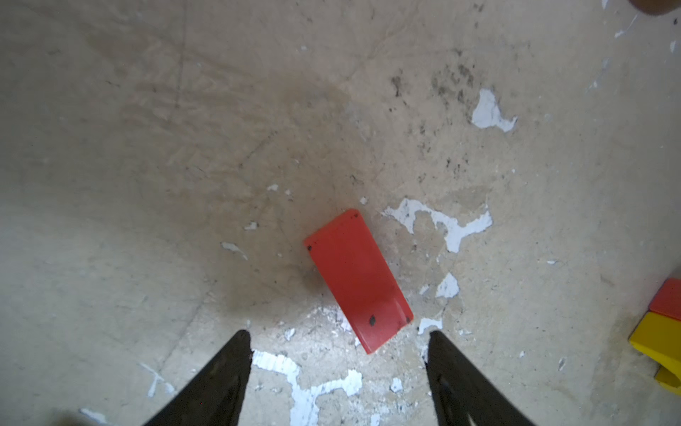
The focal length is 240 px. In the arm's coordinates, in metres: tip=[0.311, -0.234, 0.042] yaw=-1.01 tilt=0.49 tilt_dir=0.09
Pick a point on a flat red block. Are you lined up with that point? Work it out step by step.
Flat red block: at (356, 277)
Where the gripper would land: (322, 313)
Gap right in the picture ~ 0.013 m
Gap up in the picture ~ 0.021 m
Picture right, in the arm's axes = (cos(yaw), sin(yaw)) = (cos(-1.01), sin(-1.01)) = (0.532, -0.847)
Picture up, in the arm's axes = (-sin(yaw), cos(yaw)) = (0.847, 0.532)
Move = gap right * picture right + gap up * picture up = 0.013 * (0.532, -0.847) + 0.021 * (0.847, 0.532) = (0.025, 0.000) m
New position = tip + move = (0.311, -0.234) + (0.025, 0.000) = (0.336, -0.234) m
Distance to move = sqrt(0.025**2 + 0.000**2) = 0.025 m
Lined up (within 0.02 m)? 0.025 >= 0.02, so no
